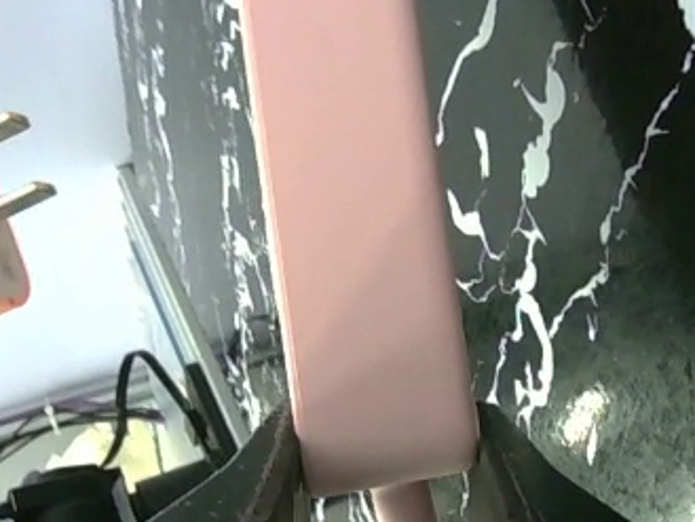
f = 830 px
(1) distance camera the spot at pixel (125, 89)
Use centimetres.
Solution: 59.3
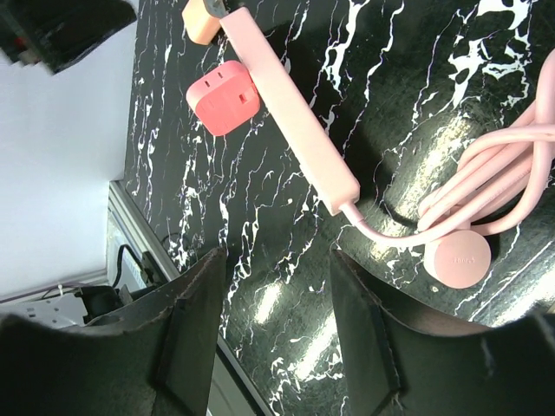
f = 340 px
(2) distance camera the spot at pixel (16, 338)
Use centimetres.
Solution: 3.6
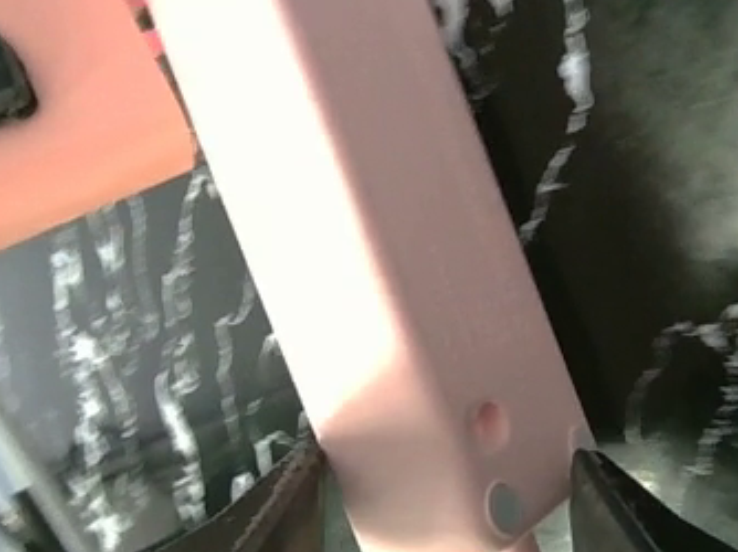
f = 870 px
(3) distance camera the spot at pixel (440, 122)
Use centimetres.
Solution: 15.1
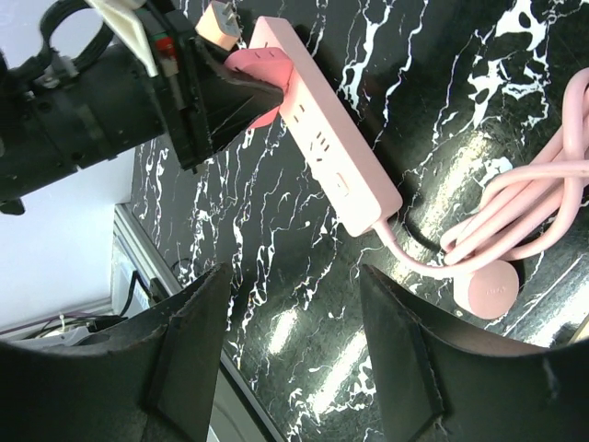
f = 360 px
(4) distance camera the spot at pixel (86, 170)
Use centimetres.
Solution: 67.3
